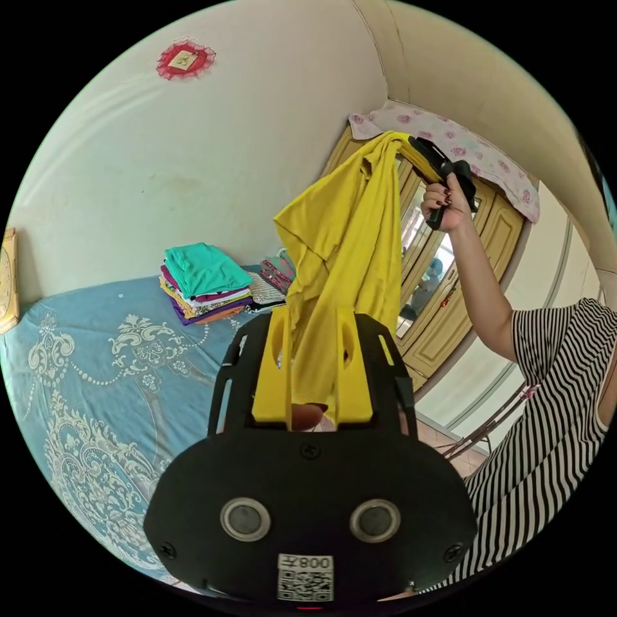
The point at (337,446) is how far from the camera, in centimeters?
4.8cm.
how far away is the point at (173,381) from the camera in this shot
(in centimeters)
46.4cm.
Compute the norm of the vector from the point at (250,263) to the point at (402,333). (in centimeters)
153.4cm.
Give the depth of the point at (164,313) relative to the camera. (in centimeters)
66.1cm.
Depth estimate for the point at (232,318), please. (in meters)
0.872m.
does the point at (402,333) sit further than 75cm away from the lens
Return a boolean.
True
